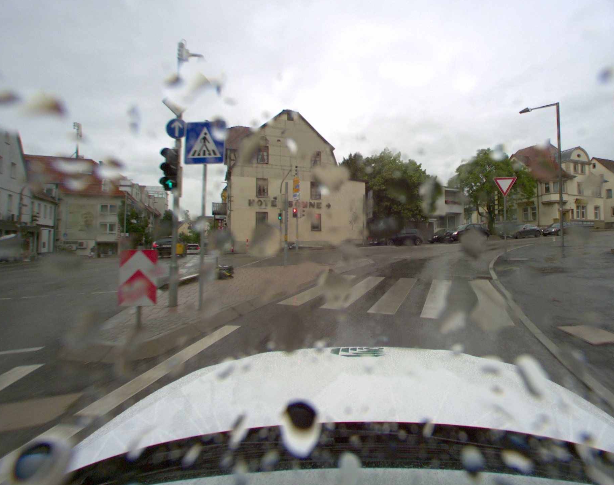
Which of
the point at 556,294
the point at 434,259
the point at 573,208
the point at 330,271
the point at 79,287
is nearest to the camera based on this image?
the point at 79,287

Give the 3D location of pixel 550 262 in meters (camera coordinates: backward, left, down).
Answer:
(-10.22, -8.39, 0.71)

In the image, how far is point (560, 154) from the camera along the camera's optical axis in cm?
358

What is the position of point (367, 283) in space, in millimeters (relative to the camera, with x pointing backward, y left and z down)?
(-8530, -1640, 1068)

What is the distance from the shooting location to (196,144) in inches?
232

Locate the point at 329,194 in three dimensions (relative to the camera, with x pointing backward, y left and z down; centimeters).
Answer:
(-3187, -240, -470)

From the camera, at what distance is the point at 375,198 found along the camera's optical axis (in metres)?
34.9

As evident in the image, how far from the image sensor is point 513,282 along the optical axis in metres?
7.87

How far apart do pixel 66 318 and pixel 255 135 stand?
3.71 metres

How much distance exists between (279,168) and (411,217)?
55.8ft

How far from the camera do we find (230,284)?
5.57 meters

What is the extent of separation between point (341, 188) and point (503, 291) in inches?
1027

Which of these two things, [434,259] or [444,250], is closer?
[434,259]

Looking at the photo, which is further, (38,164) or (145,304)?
(38,164)

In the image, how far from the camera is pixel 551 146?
359 centimetres

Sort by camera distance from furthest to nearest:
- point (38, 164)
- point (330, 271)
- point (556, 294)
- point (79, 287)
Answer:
point (38, 164) → point (330, 271) → point (556, 294) → point (79, 287)

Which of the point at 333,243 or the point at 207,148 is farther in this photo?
the point at 333,243

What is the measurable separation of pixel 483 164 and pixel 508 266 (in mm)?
37136

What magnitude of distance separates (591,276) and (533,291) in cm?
244

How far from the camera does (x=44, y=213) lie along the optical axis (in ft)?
125

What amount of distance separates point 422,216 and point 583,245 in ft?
63.7

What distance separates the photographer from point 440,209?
139 feet

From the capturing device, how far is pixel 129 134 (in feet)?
18.6
